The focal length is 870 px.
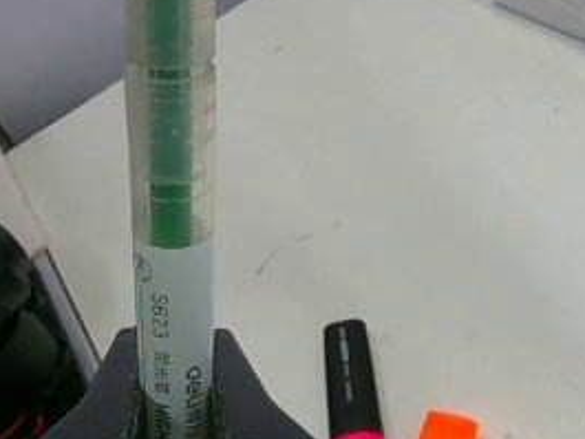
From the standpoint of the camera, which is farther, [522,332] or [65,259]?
[65,259]

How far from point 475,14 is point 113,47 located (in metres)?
0.311

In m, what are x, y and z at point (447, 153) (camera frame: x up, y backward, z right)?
(0.042, -0.564, 0.096)

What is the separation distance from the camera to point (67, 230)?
2.044ft

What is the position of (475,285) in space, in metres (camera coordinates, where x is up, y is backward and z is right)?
(-0.037, -0.496, 0.100)

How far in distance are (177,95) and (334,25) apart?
0.608m

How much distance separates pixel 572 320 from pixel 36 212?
388 mm

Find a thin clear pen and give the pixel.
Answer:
(173, 126)

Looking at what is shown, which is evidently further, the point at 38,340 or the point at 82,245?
the point at 82,245

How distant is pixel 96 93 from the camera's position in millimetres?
775

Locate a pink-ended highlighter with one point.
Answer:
(358, 404)

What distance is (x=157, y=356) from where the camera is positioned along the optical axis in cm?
10.7

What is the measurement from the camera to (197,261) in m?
0.102

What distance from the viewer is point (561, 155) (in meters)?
0.537

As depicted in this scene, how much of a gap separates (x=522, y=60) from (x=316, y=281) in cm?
21.0

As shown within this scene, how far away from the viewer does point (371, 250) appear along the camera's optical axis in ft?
1.747

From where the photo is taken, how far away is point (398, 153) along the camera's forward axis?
22.71 inches

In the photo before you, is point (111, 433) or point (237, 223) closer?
point (111, 433)

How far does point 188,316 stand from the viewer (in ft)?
0.344
